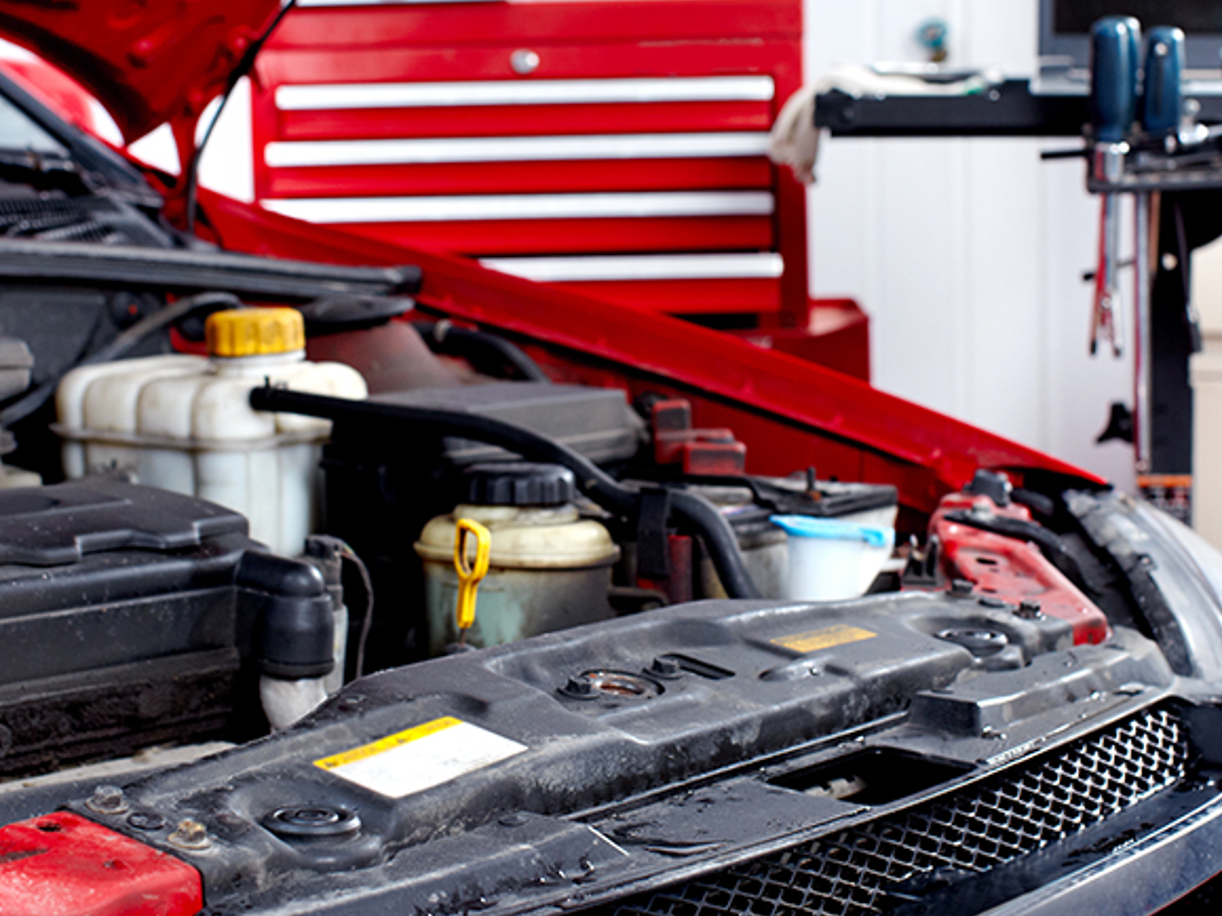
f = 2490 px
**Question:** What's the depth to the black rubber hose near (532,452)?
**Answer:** 5.1 feet

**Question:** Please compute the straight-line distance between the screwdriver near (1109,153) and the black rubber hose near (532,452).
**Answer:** 2.2 feet

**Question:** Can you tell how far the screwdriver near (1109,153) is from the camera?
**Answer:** 6.5 feet

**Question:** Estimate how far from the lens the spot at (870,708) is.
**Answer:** 4.3 feet

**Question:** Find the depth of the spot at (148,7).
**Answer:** 5.7 feet

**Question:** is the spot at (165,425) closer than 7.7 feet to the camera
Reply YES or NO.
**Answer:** YES

